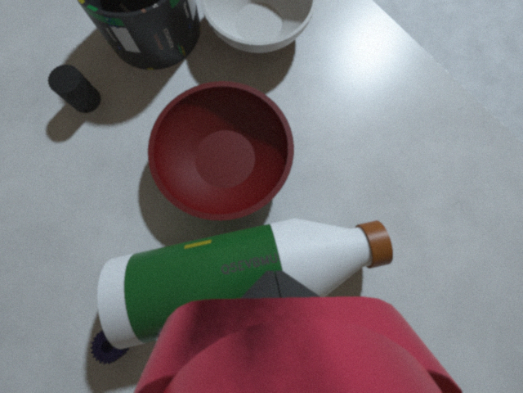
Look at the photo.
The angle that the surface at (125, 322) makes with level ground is 23 deg.
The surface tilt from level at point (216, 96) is 54 deg.
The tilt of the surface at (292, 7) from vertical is 49 deg.
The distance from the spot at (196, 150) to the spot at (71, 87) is 9.9 cm.
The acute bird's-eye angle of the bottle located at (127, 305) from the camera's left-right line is 12 deg.
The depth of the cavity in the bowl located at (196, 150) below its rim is 2.5 cm.
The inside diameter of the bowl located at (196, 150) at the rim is 9.6 cm.
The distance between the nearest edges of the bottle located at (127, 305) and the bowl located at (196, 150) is 0.8 cm.
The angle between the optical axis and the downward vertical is 12 deg.
